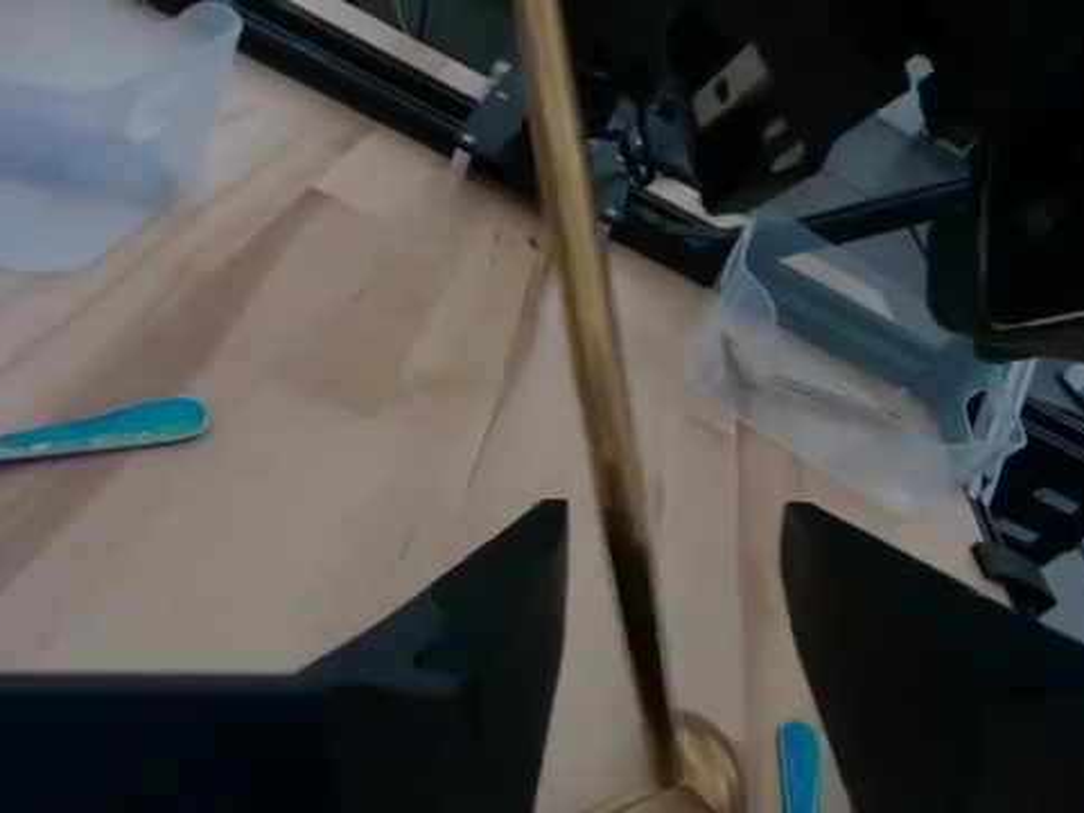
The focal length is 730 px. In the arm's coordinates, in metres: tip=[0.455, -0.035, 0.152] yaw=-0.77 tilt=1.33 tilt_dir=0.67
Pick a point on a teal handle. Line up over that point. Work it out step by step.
Teal handle: pixel (156, 421)
Going straight down, the gripper lands: below the picture
Offset right in the picture ~ -0.120 m
Offset up in the picture ~ 0.130 m
Picture right, in the arm's axes = (cos(yaw), sin(yaw)) = (cos(-0.77), sin(-0.77)) = (0.718, -0.696)
Picture up, in the arm's axes = (-sin(yaw), cos(yaw)) = (0.696, 0.718)
Move = offset right * picture right + offset up * picture up = -0.120 * (0.718, -0.696) + 0.130 * (0.696, 0.718) = (0.004, 0.177) m
New position = tip + move = (0.455, -0.035) + (0.004, 0.177) = (0.459, 0.142) m
Length of the move = sqrt(0.004**2 + 0.177**2) = 0.177 m
Lined up before moving (within 0.02 m)? 0.177 >= 0.02, so no
